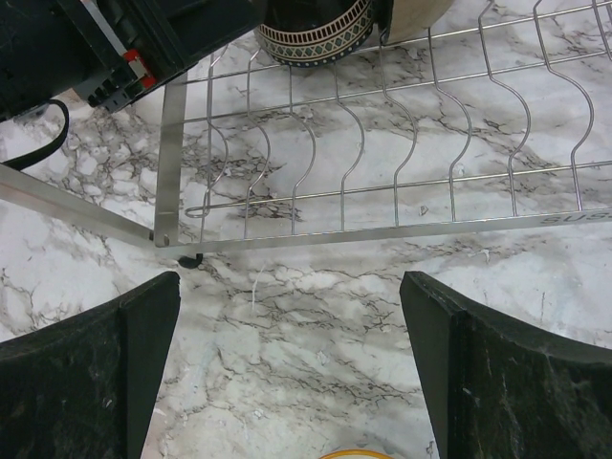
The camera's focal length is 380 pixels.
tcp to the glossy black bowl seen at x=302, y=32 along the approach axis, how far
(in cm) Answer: 20.7 cm
